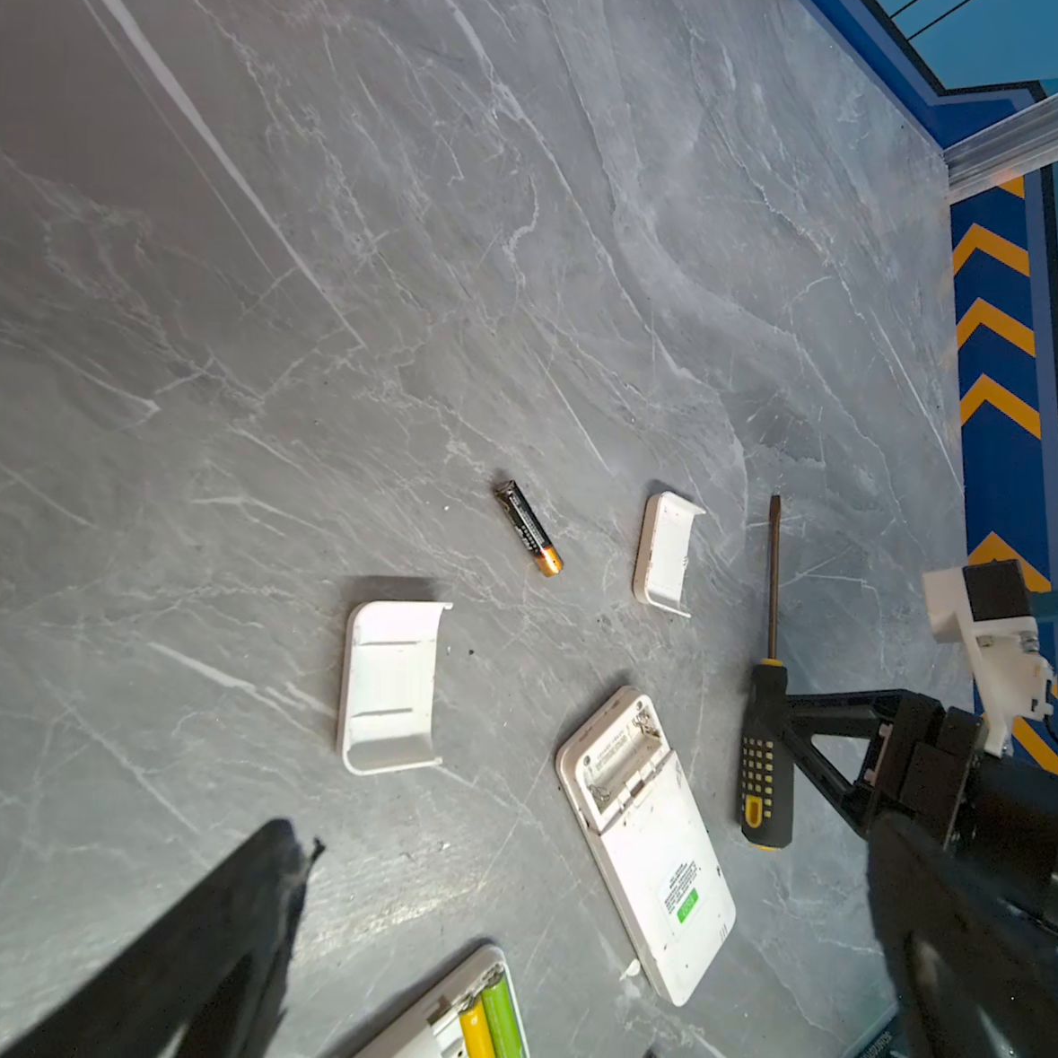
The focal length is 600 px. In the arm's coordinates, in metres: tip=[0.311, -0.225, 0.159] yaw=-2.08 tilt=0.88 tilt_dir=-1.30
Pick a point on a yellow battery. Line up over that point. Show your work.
Yellow battery: at (476, 1025)
Going straight down, the gripper lands at: (299, 711)
Gap right in the image ≈ 0.063 m
Gap up in the image ≈ -0.113 m
Image right, in the arm's axes = (cos(yaw), sin(yaw)) = (cos(-2.08), sin(-2.08)) = (-0.487, -0.873)
Image up, in the arm's axes = (-sin(yaw), cos(yaw)) = (0.873, -0.487)
Move = gap right × image right + gap up × image up = 0.063 × (-0.487, -0.873) + (-0.113) × (0.873, -0.487) = (-0.129, 0.000) m
New position = tip + move = (0.311, -0.225) + (-0.129, 0.000) = (0.182, -0.225) m
Length of the move = √((-0.129)² + 0.000²) = 0.129 m
Lined up before moving (within 0.02 m)? 0.129 ≥ 0.02, so no
